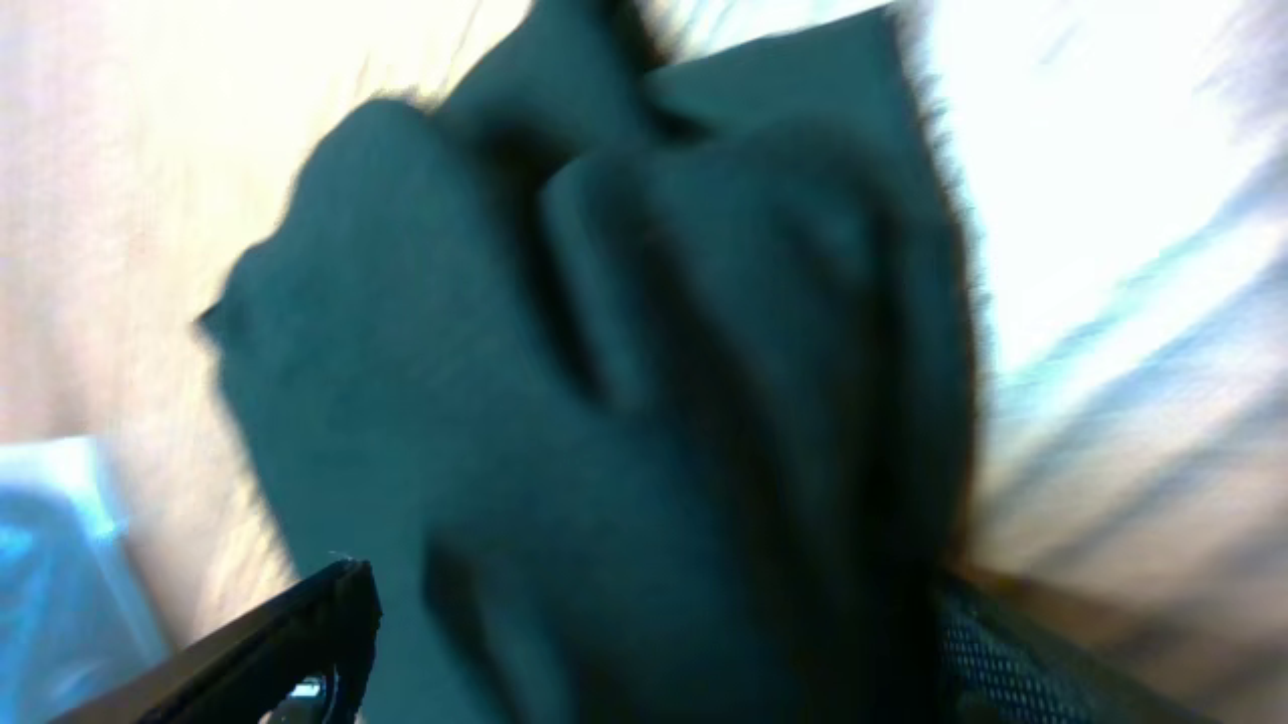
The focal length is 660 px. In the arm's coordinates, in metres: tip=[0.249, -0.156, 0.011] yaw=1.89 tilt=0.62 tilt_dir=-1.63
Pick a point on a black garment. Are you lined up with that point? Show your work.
Black garment: at (588, 324)
Where the gripper would land, going straight down: (719, 530)
Offset right in the picture ~ -0.005 m
Offset up in the picture ~ 0.040 m
Picture right, in the arm's axes = (cos(yaw), sin(yaw)) = (cos(1.89), sin(1.89)) = (-0.314, 0.949)
Picture up, in the arm's axes = (-sin(yaw), cos(yaw)) = (-0.949, -0.314)
Move = offset right * picture right + offset up * picture up = -0.005 * (-0.314, 0.949) + 0.040 * (-0.949, -0.314) = (-0.036, -0.017) m
New position = tip + move = (0.249, -0.156) + (-0.036, -0.017) = (0.213, -0.173) m
Length of the move = sqrt((-0.036)**2 + (-0.017)**2) = 0.040 m
Lined up (within 0.02 m)? 0.040 >= 0.02, so no
